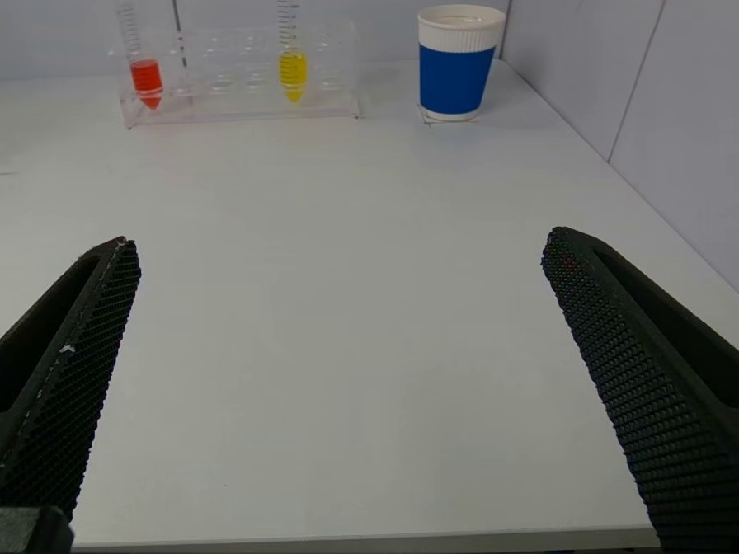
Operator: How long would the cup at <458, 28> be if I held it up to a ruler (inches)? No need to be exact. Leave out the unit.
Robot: 4
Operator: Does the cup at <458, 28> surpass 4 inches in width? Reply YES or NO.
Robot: NO
